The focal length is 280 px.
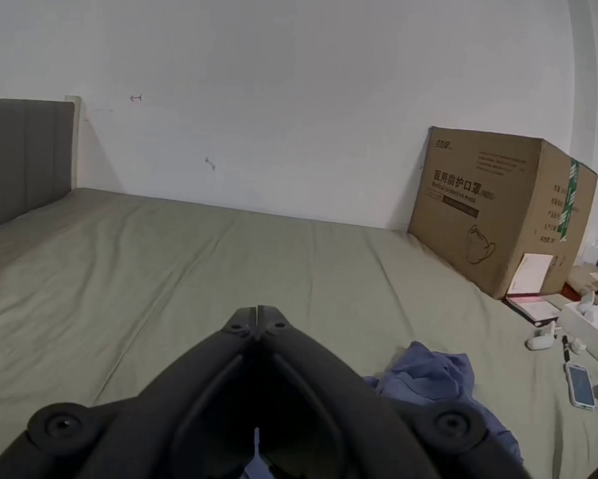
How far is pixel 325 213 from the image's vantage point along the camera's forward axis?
47.33 inches

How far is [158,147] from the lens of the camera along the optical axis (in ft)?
3.16

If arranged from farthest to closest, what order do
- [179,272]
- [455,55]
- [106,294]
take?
1. [455,55]
2. [179,272]
3. [106,294]

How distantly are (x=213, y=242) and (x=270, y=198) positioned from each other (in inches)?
16.31

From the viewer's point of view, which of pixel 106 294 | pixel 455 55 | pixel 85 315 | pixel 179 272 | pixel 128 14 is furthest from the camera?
pixel 455 55

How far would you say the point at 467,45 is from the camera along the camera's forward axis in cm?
103.1

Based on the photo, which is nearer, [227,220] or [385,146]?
[227,220]

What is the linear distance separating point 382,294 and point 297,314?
0.25m

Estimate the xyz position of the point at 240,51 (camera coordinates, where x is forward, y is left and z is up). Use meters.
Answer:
(0.885, 0.203, 0.697)

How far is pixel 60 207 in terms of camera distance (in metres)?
0.71

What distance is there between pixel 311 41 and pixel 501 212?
919mm

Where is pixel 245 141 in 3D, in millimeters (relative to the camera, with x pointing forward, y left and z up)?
(1024, 201, 371)

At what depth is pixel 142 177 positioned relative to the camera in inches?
39.08

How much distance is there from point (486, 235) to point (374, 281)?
1.481 ft

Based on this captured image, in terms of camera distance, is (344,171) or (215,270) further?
(344,171)

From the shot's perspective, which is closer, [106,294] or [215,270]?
[106,294]

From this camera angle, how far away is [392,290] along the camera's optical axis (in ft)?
2.35

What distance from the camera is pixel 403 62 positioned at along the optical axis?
3.340 feet

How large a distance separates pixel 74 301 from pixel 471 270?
1104 mm

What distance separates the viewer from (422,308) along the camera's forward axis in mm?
656

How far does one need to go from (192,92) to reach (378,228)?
0.96 metres

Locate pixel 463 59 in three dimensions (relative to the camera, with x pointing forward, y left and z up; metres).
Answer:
(1.054, -0.841, 0.812)

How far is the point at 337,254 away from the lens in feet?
2.91
